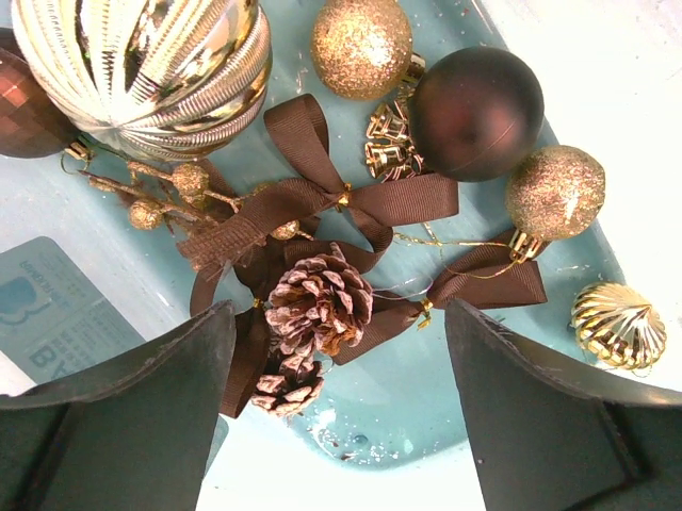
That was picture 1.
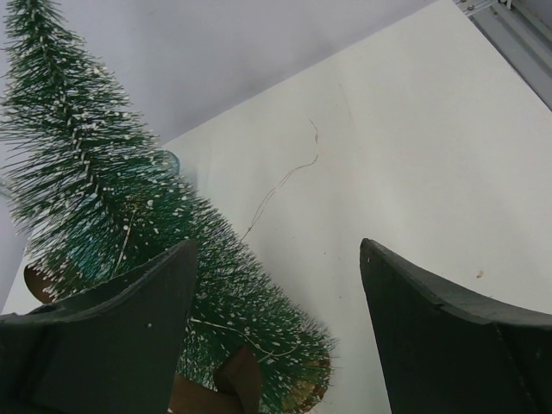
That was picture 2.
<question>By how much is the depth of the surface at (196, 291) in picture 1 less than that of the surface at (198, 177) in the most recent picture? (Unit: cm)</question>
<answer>49 cm</answer>
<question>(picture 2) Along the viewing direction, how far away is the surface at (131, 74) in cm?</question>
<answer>67 cm</answer>
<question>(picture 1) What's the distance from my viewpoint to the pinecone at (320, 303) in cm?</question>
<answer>17 cm</answer>
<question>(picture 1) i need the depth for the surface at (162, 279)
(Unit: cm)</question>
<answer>21 cm</answer>
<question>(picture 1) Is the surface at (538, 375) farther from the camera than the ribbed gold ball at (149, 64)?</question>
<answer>no</answer>
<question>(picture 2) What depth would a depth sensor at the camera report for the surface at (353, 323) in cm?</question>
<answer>39 cm</answer>
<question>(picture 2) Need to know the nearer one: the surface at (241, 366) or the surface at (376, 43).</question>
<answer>the surface at (241, 366)</answer>
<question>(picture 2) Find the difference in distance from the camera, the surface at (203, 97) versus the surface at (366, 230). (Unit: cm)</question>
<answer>29 cm</answer>
